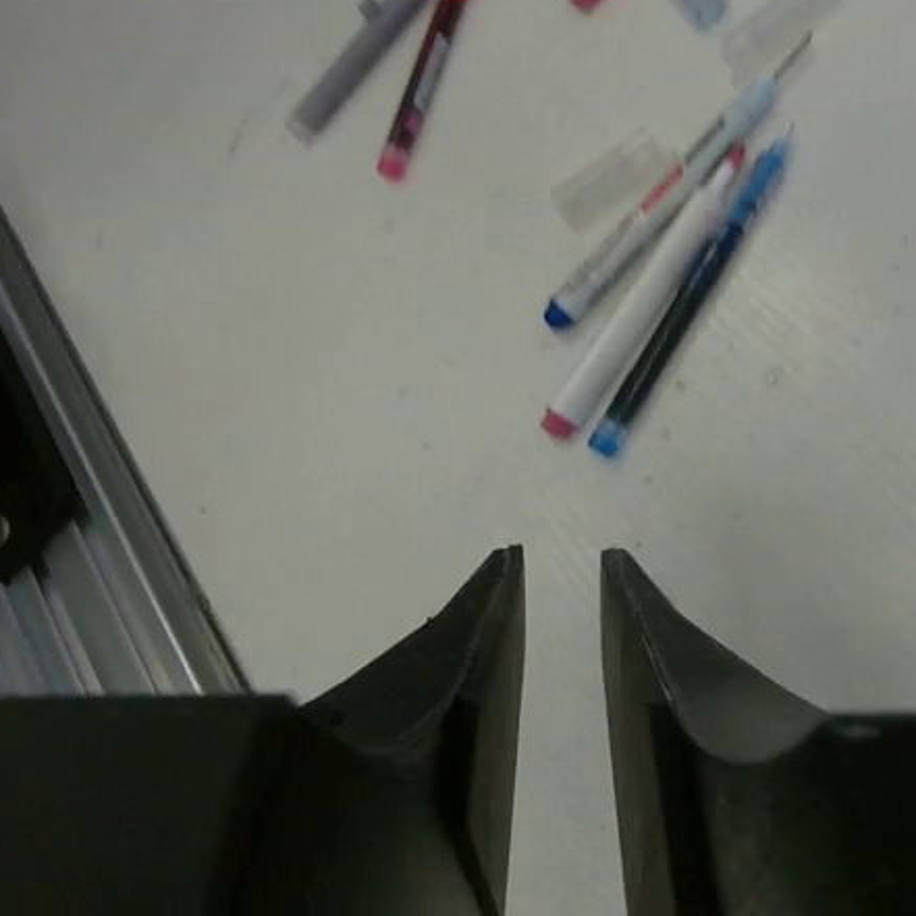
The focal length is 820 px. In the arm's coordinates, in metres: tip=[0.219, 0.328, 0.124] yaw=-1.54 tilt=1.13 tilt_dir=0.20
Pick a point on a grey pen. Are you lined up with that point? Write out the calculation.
Grey pen: at (376, 34)
Spot straight below the gripper: (689, 564)
Offset right in the picture: about -0.117 m
Offset up in the picture: about 0.213 m
Picture right, in the arm's axes = (cos(yaw), sin(yaw)) = (cos(-1.54), sin(-1.54)) = (0.031, -1.000)
Picture up, in the arm's axes = (-sin(yaw), cos(yaw)) = (1.000, 0.031)
Move = offset right * picture right + offset up * picture up = -0.117 * (0.031, -1.000) + 0.213 * (1.000, 0.031) = (0.209, 0.124) m
Goal = tip + move = (0.219, 0.328) + (0.209, 0.124) = (0.428, 0.452) m
Length of the move = sqrt(0.209^2 + 0.124^2) = 0.243 m
Lined up (within 0.02 m)? 0.243 >= 0.02, so no
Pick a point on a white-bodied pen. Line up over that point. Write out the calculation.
White-bodied pen: at (644, 302)
Spot straight below the gripper: (689, 564)
Offset right in the picture: about -0.009 m
Offset up in the picture: about 0.082 m
Picture right, in the arm's axes = (cos(yaw), sin(yaw)) = (cos(-1.54), sin(-1.54)) = (0.031, -1.000)
Picture up, in the arm's axes = (-sin(yaw), cos(yaw)) = (1.000, 0.031)
Move = offset right * picture right + offset up * picture up = -0.009 * (0.031, -1.000) + 0.082 * (1.000, 0.031) = (0.082, 0.012) m
Goal = tip + move = (0.219, 0.328) + (0.082, 0.012) = (0.301, 0.340) m
Length of the move = sqrt(0.082^2 + 0.012^2) = 0.083 m
Lined up already (within 0.02 m)? 0.083 >= 0.02, so no
